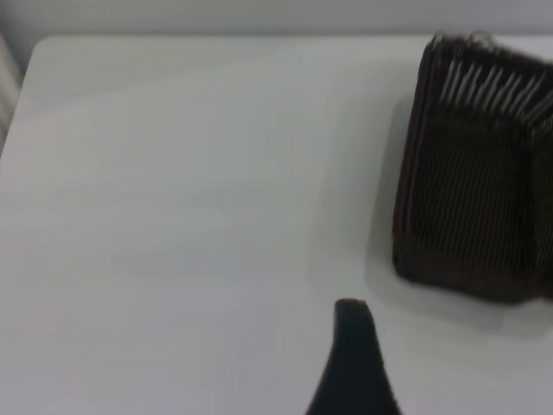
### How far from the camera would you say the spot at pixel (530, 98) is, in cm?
It's roughly 64.3 cm from the lens.

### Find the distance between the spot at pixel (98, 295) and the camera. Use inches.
Roughly 21.6 in from the viewpoint.

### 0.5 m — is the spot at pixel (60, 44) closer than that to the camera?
Nope

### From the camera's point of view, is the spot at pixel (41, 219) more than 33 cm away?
Yep

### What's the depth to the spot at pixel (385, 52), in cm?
The camera is 75.5 cm from the spot at pixel (385, 52).

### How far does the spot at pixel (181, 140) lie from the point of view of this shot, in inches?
25.8 in from the camera.

